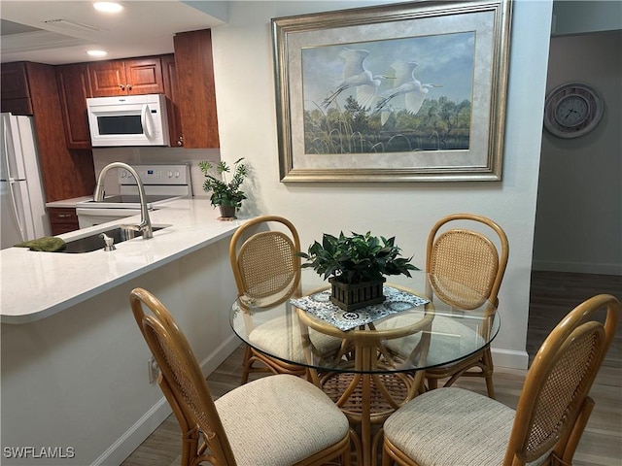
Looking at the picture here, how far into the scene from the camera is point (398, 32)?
2363 millimetres

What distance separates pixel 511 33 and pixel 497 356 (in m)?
1.84

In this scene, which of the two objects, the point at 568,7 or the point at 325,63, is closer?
the point at 325,63

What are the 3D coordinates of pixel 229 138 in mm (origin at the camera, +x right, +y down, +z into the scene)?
(-546, -638, 2850)

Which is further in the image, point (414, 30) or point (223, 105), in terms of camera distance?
point (223, 105)

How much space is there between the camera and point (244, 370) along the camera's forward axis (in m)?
2.07

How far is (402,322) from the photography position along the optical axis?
1533 millimetres

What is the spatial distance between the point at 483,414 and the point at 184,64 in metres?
2.72

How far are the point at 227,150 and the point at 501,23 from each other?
177 centimetres

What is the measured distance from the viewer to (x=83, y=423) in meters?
1.69

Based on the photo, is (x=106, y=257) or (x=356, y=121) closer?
(x=106, y=257)

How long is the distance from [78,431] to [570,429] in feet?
5.66

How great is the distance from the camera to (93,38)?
9.43 ft

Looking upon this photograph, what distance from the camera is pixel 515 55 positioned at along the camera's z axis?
2215 mm

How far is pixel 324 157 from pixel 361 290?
1.27 metres

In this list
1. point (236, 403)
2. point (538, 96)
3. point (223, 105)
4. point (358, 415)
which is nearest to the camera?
point (236, 403)

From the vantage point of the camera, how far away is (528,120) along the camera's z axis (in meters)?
2.25

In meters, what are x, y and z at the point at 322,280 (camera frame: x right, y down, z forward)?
(0.06, 0.24, 2.12)

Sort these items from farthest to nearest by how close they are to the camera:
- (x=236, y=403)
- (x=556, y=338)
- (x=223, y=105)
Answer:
(x=223, y=105), (x=236, y=403), (x=556, y=338)

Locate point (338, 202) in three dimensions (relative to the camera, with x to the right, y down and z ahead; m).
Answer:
(0.18, -0.20, 2.71)

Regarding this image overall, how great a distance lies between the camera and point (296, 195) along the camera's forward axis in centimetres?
279

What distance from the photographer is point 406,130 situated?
2.45m

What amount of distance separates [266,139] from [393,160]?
838 millimetres
